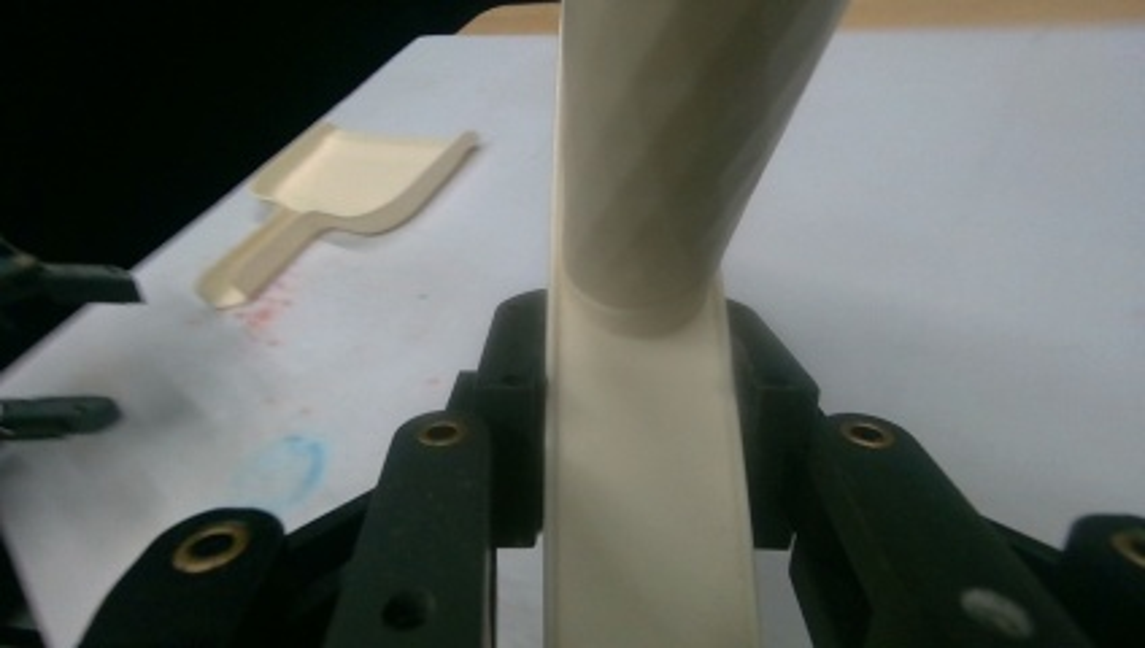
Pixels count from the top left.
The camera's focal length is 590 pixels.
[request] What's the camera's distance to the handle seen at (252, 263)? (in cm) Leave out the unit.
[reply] 37.1
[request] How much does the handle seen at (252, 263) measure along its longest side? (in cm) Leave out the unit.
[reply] 8.1
